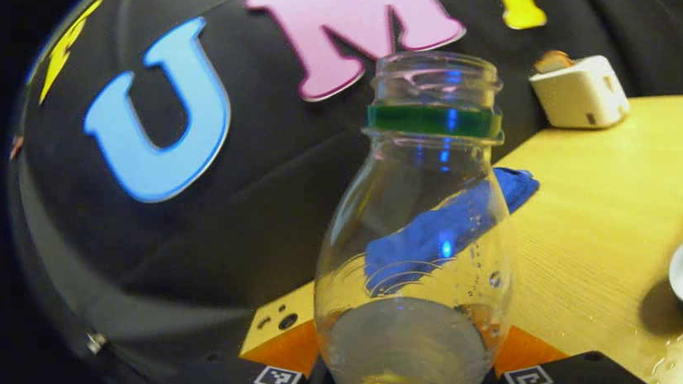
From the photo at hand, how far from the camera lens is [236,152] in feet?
1.43

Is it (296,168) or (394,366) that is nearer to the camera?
(394,366)

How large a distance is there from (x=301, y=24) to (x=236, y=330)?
0.73 meters

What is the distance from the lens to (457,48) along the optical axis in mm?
469

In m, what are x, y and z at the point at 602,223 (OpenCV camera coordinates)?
(0.288, 0.044, 0.190)

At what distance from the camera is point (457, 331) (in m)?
0.06

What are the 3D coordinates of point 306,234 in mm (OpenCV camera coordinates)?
(-69, 91, 500)

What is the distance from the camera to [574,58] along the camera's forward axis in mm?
380

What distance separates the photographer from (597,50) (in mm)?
332

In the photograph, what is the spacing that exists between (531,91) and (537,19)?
0.21 m

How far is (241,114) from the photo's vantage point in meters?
0.42

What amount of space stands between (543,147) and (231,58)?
25.91 inches

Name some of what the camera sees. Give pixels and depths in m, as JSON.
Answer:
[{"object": "bottle", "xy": [414, 249], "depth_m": 0.065}]

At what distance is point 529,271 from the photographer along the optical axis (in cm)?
22.2

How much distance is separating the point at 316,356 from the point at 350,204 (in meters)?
0.07

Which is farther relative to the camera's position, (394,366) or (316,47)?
(316,47)

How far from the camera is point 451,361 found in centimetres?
5.9

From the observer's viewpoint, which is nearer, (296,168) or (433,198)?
(433,198)
